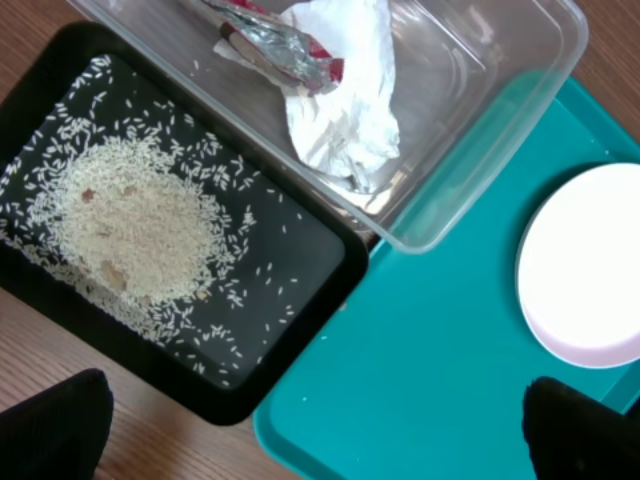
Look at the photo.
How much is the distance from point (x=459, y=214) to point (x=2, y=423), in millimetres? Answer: 244 mm
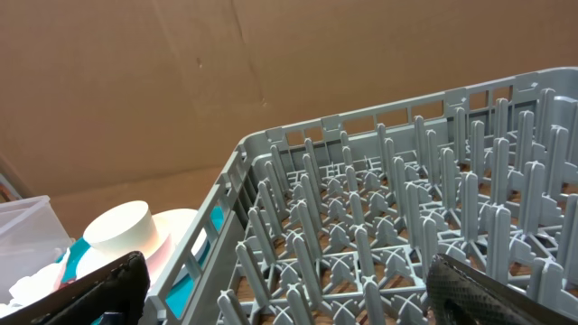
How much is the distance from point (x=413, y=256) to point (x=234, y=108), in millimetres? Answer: 450 mm
